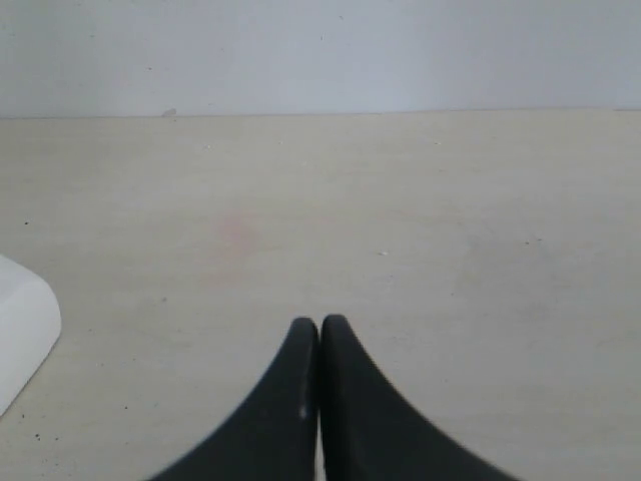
Operator: Find a pale wooden table and give the pixel.
Robot: 401,200
Operator: Depth of the spot at 327,349 from the viewer in m? A rough figure will do. Digits only.
Robot: 0.10
Operator: Which has the lower depth value, the spot at 612,207 or the spot at 577,91?
Robot: spot at 612,207
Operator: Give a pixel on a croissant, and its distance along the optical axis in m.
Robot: not in view
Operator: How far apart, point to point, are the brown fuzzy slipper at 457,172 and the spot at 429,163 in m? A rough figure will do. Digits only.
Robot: not visible
